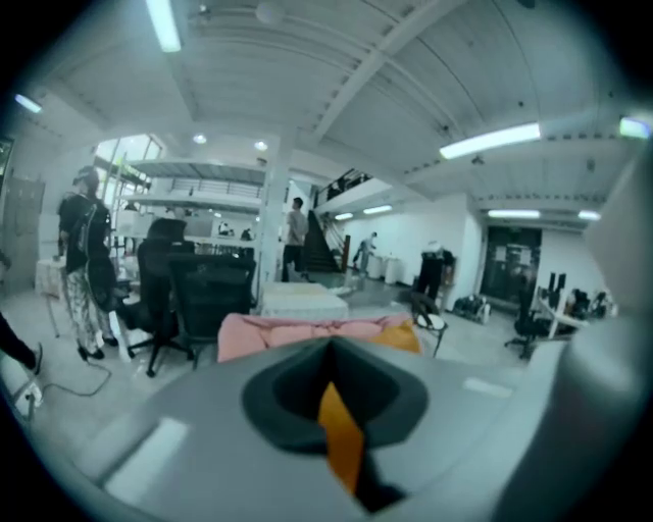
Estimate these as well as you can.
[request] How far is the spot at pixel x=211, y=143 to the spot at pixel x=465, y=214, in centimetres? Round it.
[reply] My estimate is 745 cm.
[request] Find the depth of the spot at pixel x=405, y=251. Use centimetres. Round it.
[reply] It's about 407 cm away.
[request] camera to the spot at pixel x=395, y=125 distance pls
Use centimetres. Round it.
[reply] 157 cm or so.
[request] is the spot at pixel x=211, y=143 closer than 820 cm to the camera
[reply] yep
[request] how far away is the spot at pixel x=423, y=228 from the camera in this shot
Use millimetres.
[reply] Estimated at 3575 mm.
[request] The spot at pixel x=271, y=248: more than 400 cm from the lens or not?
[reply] nope
